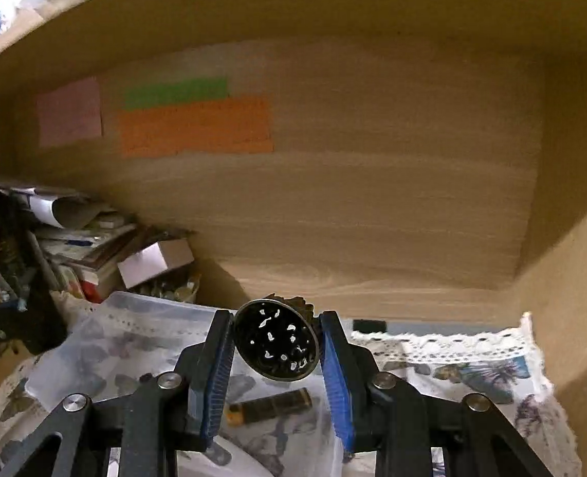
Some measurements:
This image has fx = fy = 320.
[request] From where the camera is, is the surface at (249, 109) the more distant one compared to the surface at (374, 11)? True or false?
[reply] True
[request] The surface at (178, 164) — depth? [m] A rough figure will do. Answer in a sentence.
[reply] The distance from the camera to the surface at (178, 164) comes out to 0.36m.
[request] need distance the surface at (178, 164) to the surface at (275, 135)
[m] A rough figure will do. Answer in a sentence.
[reply] The surface at (275, 135) lies at a distance from the surface at (178, 164) of about 0.13m.
[request] Where along the depth axis is the surface at (345, 240), counting from the camera? [m] A rough figure will do. Answer in a sentence.
[reply] In camera coordinates, the surface at (345, 240) has a depth of 0.37m.
[request] Camera-to-surface at (275, 135) range? [m] A rough figure will do. Answer in a sentence.
[reply] Relative to the camera, the surface at (275, 135) sits at a depth of 0.33m.
[request] I want to know how far the surface at (88, 387) is from the camera. [m] A rough figure will do. Answer in a sentence.
[reply] Measured from the camera, the surface at (88, 387) is 0.26m away.
